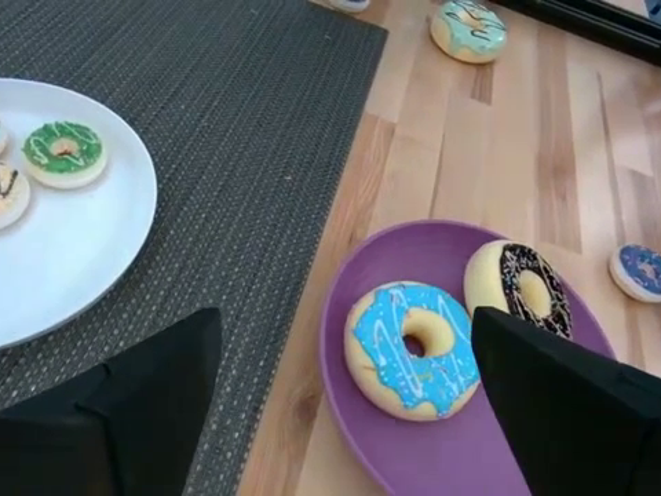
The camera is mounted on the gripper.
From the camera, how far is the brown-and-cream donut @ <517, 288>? 273mm
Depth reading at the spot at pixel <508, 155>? 418mm
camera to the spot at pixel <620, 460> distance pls 63mm
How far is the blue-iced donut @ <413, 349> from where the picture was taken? 267mm
